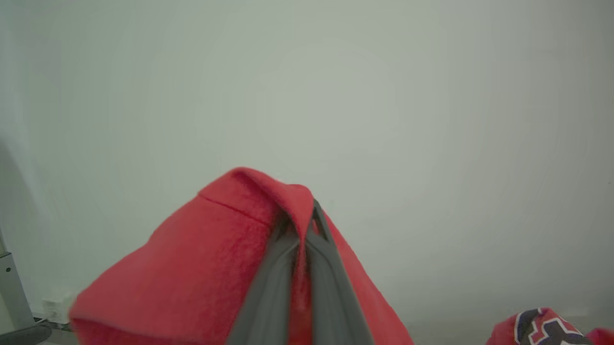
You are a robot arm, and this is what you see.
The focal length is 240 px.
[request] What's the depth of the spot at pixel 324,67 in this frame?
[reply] Around 54.7 centimeters
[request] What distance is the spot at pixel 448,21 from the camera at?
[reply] Around 48.9 centimeters
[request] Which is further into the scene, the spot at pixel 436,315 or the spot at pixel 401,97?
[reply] The spot at pixel 436,315
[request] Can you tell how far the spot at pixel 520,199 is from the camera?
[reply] Around 54.4 centimeters
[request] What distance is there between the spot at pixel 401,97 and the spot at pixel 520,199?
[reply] Around 38.5 centimeters
